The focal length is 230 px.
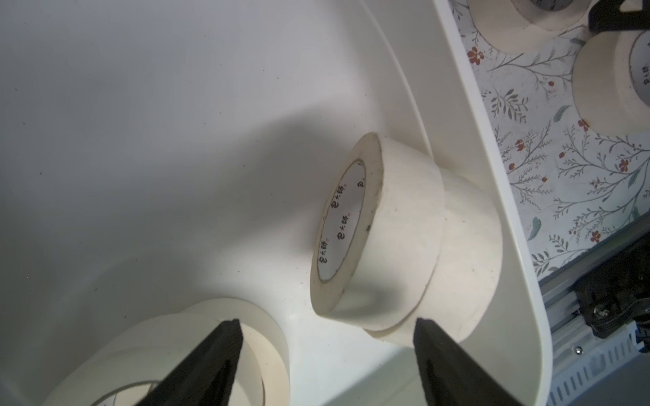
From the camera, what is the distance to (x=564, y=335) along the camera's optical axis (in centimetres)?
26.4

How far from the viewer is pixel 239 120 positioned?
19.7 centimetres

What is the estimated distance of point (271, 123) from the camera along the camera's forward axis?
20.1cm

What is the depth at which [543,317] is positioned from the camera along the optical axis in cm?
15.1

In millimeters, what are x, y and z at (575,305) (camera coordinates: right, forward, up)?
(297, 269, -114)

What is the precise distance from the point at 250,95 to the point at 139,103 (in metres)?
0.09

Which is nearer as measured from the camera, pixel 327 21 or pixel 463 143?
pixel 463 143

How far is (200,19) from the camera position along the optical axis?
0.19 m

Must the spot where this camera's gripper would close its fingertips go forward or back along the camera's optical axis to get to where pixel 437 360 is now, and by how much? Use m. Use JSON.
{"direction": "back", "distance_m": 0.018}

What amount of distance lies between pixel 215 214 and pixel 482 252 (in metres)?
0.19

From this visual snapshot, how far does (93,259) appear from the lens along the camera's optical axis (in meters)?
0.18

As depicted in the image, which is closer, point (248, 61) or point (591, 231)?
point (248, 61)

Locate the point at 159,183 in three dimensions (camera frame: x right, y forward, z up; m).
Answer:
(-0.135, 0.187, 0.015)

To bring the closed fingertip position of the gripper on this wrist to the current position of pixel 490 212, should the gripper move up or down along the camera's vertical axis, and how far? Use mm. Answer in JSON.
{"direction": "up", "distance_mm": 46}

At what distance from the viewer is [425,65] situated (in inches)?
6.13

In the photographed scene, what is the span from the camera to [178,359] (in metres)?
0.13

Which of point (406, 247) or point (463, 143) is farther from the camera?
point (463, 143)

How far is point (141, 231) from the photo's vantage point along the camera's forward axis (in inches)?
7.27

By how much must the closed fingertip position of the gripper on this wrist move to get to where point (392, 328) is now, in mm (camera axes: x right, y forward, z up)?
(34, 19, -9)

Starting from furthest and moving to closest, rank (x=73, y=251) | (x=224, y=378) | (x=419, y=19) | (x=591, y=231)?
1. (x=591, y=231)
2. (x=73, y=251)
3. (x=419, y=19)
4. (x=224, y=378)

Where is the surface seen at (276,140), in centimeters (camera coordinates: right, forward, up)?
(-4.3, 20.2, 5.2)

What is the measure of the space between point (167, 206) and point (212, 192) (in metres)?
0.04

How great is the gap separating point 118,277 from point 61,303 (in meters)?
0.04

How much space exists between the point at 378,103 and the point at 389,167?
12.7 centimetres

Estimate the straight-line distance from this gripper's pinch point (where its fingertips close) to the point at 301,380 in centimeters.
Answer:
15.3

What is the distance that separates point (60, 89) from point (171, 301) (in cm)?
17.5

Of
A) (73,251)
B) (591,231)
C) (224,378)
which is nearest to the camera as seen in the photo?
(224,378)
